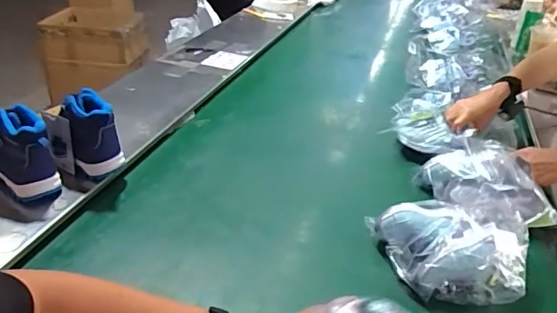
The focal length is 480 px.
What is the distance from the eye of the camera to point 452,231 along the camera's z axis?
72.9 centimetres

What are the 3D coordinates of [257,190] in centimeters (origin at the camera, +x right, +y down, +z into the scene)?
(-4.2, 6.6, 93.9)

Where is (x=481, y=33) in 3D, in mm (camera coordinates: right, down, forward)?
(773, -466, 1842)

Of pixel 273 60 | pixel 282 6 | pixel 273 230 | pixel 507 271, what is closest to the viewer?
pixel 507 271

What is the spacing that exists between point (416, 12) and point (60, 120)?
181.1cm

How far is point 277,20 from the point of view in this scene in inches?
74.94

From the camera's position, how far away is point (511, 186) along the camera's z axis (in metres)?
0.859

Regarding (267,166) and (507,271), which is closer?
(507,271)

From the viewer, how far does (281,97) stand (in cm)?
133.7

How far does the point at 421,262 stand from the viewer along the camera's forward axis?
700mm

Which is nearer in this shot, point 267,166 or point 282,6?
point 267,166

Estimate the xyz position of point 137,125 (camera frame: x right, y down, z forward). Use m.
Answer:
(-0.304, -0.067, 1.047)

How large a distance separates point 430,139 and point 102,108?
661 millimetres

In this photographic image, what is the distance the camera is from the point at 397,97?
1.282 metres

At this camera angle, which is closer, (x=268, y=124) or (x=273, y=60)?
(x=268, y=124)

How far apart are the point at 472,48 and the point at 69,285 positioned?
1606 mm

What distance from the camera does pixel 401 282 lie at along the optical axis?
0.734 meters

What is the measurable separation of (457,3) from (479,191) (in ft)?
5.185

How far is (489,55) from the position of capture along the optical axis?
1.626 m

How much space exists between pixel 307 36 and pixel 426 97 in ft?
2.310

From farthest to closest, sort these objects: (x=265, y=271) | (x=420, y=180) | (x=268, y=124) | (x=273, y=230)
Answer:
(x=268, y=124)
(x=420, y=180)
(x=273, y=230)
(x=265, y=271)

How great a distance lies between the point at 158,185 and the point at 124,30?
1.551 meters

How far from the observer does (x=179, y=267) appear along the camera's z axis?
74.7 centimetres
